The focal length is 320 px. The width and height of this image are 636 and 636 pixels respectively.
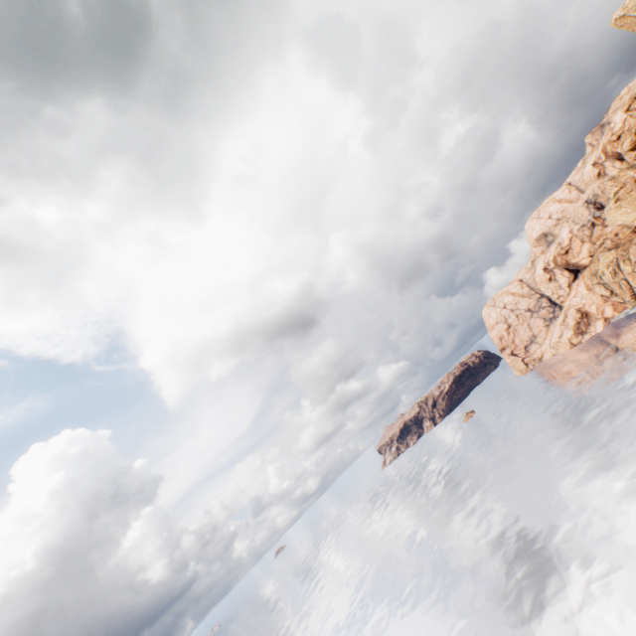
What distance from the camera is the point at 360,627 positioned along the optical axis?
219 feet

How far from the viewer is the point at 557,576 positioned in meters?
38.8

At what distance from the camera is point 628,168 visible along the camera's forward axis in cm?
7669

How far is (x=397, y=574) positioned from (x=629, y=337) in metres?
77.4

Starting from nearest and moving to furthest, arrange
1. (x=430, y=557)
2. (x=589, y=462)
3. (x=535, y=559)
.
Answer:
(x=535, y=559)
(x=589, y=462)
(x=430, y=557)

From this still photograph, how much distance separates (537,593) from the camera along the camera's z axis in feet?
129

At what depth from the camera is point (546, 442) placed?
6681 centimetres

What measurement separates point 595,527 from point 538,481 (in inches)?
743

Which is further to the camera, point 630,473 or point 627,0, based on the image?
point 627,0

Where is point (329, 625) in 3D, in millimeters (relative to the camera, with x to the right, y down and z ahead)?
(2871, 77254, 79875)

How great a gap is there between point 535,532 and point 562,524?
4916mm

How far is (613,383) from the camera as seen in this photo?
211ft

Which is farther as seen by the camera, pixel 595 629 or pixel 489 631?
pixel 489 631

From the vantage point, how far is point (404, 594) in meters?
63.2

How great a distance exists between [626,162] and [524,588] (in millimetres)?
94836

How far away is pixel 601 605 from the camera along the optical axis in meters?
32.1

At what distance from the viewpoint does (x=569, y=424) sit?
213 feet

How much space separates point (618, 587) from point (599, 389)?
46908mm

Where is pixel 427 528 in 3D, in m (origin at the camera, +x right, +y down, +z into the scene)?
(27.47, 52.59, 79.56)

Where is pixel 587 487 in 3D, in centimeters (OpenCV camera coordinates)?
(3969, 2493, 4678)

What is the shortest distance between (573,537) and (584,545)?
2.40 metres

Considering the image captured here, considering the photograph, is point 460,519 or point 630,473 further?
point 460,519

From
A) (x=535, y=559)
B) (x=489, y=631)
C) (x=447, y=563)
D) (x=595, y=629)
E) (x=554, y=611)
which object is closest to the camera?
(x=595, y=629)
